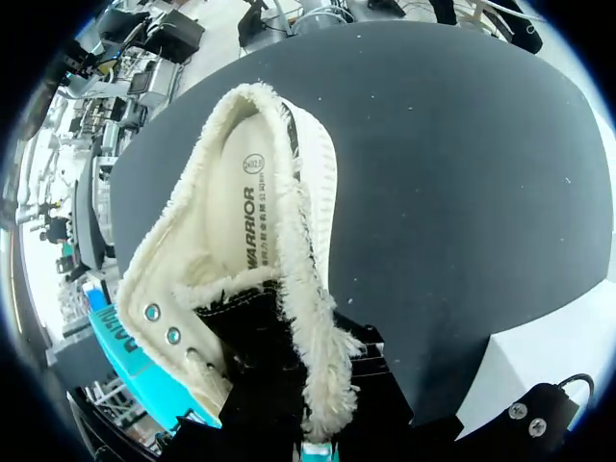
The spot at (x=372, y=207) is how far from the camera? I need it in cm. 16.6
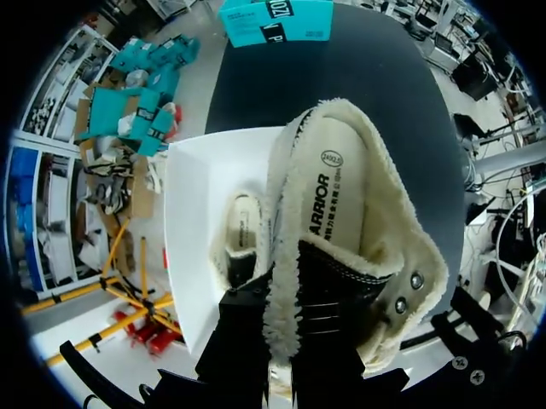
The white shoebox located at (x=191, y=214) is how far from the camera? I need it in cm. 31.0
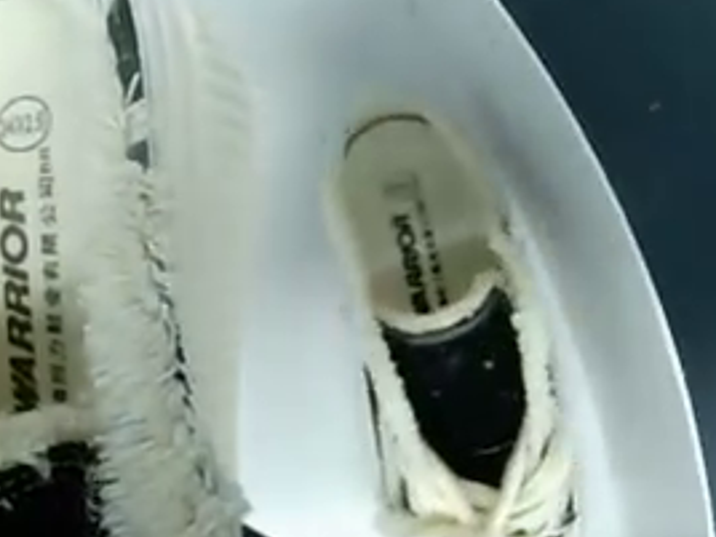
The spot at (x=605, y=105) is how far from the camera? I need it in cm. 28.5
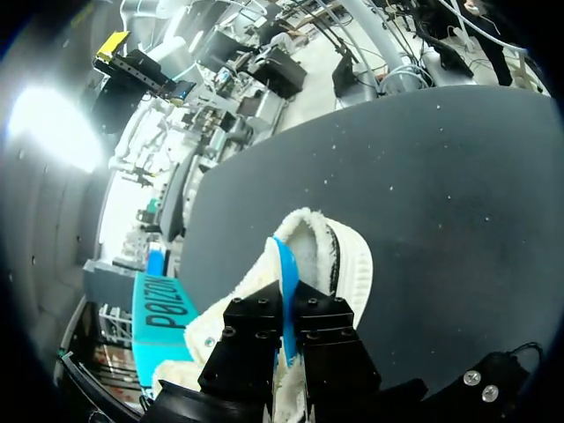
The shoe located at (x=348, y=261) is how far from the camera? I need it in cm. 11.4
